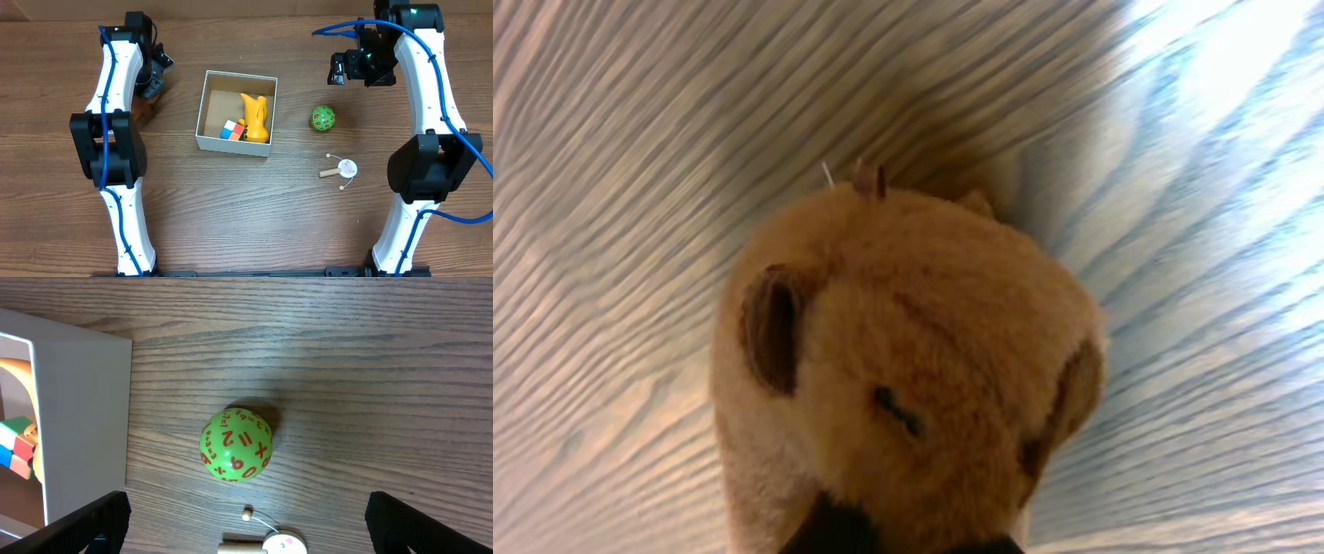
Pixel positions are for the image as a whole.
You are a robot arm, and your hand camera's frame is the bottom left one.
How far ahead, along the approach direction, is the green number ball at (236, 443) from the gripper fingers? Answer: 9.6 cm.
